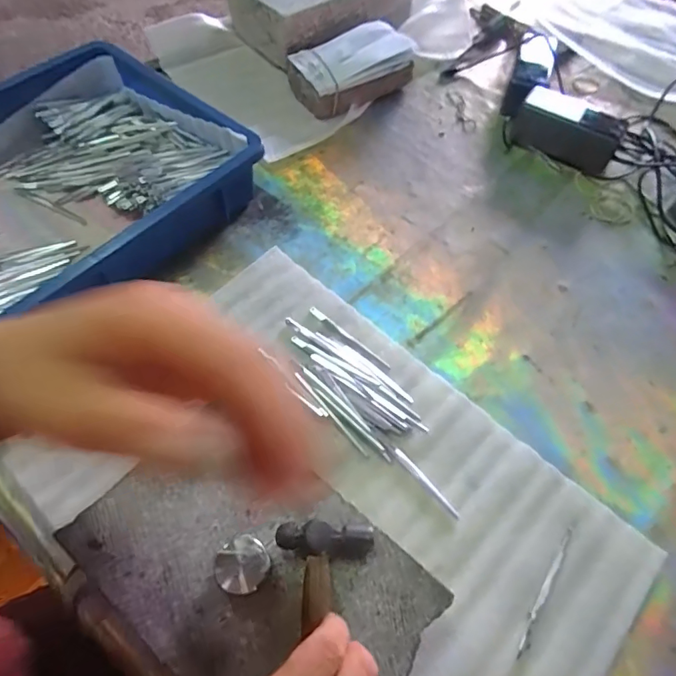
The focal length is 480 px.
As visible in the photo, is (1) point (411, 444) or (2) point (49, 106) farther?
(2) point (49, 106)

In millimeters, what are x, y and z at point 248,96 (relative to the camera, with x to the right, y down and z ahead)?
(-126, -342, 699)

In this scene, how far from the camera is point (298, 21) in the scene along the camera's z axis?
67.8cm

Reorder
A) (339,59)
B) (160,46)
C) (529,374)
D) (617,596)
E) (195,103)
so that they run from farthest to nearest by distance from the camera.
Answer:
(160,46) > (339,59) > (195,103) > (529,374) > (617,596)

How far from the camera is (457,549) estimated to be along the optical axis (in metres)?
0.382

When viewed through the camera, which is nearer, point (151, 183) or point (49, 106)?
point (151, 183)

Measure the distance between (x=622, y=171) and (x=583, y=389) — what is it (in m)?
0.333

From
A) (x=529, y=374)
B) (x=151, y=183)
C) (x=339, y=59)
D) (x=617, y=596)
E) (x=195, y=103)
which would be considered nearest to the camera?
(x=617, y=596)

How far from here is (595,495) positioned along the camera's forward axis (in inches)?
15.78

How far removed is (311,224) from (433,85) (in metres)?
0.336

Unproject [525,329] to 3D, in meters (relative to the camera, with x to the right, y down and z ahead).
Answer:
(0.197, -0.008, 0.495)

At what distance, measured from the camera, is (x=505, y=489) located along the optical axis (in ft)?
1.328

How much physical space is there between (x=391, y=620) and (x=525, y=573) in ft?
0.432

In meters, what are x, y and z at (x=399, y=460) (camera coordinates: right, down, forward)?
(0.054, 0.108, 0.416)

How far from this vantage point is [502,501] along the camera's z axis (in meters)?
0.400

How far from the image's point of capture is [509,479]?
40.9 centimetres

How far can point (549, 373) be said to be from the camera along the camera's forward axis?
0.473 meters

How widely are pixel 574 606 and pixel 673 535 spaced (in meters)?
0.111

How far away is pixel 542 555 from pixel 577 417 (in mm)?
138

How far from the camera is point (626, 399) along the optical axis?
0.458 metres

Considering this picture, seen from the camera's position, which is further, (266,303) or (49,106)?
(49,106)

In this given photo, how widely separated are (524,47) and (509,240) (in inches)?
12.92

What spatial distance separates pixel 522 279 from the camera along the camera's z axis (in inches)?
20.82
